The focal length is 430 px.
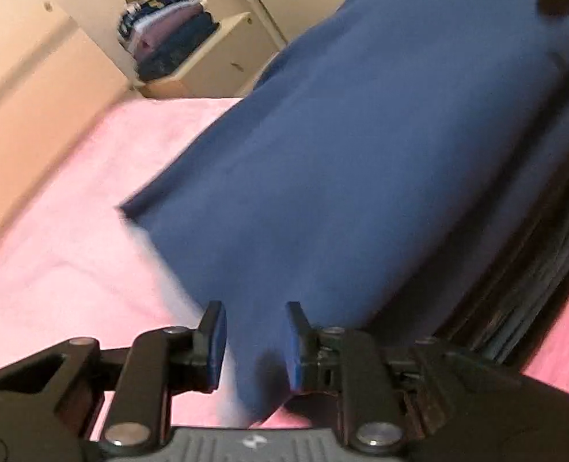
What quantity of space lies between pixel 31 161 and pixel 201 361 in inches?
53.99

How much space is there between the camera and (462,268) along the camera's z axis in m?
0.21

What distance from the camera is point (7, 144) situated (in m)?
1.14

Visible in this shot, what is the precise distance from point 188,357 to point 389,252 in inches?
4.57

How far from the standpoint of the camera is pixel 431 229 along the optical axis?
0.630ft

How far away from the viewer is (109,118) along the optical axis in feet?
4.22

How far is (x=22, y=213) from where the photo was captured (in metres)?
1.19

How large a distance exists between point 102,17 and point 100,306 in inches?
43.88

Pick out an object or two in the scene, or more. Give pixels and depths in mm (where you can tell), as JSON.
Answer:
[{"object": "pink blanket", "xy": [44, 198], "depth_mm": 1153}, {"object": "folded dark blue garment", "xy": [355, 140]}, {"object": "small shelf", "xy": [199, 65], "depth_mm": 1301}]

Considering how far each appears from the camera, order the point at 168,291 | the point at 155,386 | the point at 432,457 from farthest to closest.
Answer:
the point at 168,291
the point at 155,386
the point at 432,457

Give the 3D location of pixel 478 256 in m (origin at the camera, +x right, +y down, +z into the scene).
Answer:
(0.100, 0.014, 0.208)

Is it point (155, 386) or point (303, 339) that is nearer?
point (155, 386)

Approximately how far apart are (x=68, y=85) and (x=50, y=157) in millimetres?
245

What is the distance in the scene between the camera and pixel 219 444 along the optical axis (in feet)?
0.20

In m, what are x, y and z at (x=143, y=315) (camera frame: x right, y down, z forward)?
(-0.192, 0.116, 0.563)

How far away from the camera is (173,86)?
1312 millimetres

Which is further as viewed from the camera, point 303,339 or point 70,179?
point 70,179

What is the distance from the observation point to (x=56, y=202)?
3.521 feet
